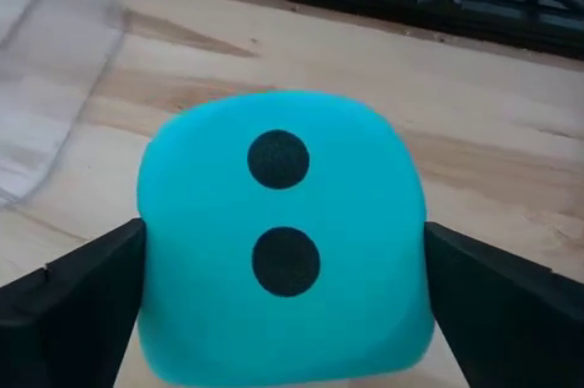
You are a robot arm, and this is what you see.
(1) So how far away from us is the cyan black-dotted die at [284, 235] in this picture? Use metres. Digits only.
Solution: 0.10
